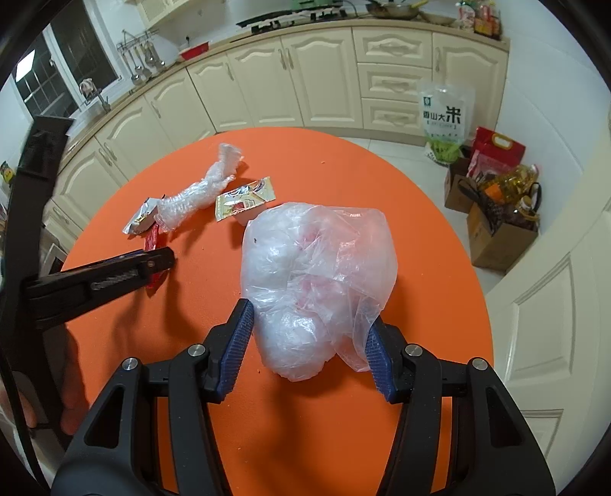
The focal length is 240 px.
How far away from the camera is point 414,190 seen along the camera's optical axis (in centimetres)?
17.8

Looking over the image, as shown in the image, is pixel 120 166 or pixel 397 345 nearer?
pixel 397 345

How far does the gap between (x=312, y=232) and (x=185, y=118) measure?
1909mm

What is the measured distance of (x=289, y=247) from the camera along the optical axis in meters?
0.11

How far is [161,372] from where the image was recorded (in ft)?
0.21

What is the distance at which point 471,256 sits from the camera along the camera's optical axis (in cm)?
85.0

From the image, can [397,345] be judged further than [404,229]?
No

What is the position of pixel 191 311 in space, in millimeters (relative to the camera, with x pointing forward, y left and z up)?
(157, 83, -48)

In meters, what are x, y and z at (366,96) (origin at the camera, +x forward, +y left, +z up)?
(1.153, -0.368, 0.882)

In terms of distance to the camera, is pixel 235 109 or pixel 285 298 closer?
pixel 285 298

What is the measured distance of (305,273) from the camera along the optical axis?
103 millimetres

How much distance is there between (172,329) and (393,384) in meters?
0.16

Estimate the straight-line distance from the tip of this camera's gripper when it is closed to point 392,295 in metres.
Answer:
0.06

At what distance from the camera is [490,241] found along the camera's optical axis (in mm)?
680

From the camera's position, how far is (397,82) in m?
0.99

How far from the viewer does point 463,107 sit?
2.790ft

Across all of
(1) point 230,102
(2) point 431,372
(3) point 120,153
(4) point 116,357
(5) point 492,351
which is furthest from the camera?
(1) point 230,102

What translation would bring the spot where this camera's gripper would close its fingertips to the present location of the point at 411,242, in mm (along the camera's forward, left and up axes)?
(24, -75, 40)

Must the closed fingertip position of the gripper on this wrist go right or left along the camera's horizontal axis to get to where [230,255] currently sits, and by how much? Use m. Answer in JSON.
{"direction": "left", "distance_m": 0.057}

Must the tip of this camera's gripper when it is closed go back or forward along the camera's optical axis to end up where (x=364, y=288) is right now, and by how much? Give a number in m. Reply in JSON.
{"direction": "back", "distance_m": 0.034}

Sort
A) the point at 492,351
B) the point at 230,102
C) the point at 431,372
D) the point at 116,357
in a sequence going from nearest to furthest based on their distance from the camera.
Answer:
1. the point at 431,372
2. the point at 492,351
3. the point at 116,357
4. the point at 230,102

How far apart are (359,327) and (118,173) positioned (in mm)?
1659

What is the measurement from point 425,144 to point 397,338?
1545mm

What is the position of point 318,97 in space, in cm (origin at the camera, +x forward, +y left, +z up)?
(127.3, -9.6, 94.2)

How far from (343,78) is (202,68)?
104.1 centimetres

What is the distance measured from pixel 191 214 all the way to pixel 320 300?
0.17 metres

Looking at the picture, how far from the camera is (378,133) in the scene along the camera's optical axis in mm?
1347
